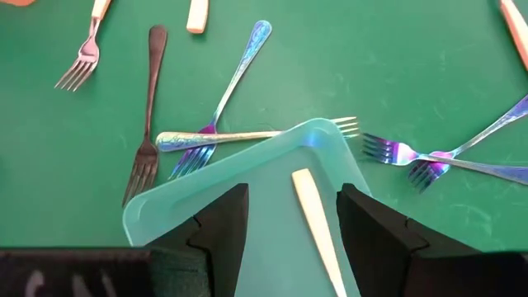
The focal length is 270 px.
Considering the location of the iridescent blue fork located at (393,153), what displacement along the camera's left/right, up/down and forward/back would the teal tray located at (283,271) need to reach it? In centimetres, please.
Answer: 11.6cm to the right; 11.2cm up; 2.7cm forward
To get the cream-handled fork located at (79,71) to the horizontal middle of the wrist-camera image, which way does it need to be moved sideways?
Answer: right
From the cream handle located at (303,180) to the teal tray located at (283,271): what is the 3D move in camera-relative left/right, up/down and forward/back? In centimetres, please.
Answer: 2.1cm to the left; 8.5cm down; 1.6cm back
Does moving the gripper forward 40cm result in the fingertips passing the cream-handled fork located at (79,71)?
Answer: yes
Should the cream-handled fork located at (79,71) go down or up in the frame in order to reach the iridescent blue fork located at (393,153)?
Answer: down
